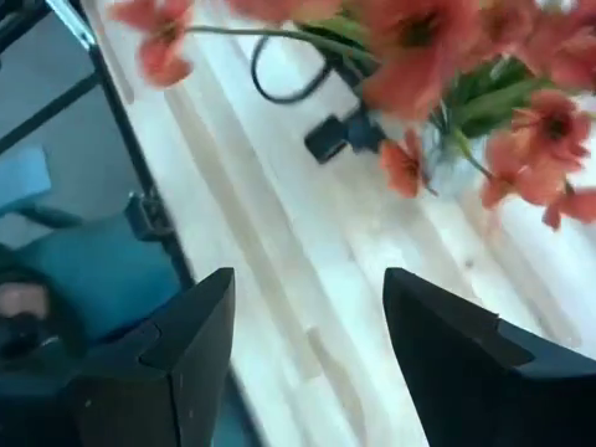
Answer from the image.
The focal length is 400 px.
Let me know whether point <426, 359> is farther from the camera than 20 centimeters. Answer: nope
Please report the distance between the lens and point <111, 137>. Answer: 161.1 centimeters
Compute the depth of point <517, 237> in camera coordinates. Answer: 40.7 centimeters
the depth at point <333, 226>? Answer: 46.0 centimeters
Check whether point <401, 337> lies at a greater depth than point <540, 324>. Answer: nope
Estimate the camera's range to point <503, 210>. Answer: 41.2 centimeters
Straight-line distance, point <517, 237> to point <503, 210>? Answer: 3.0 centimeters
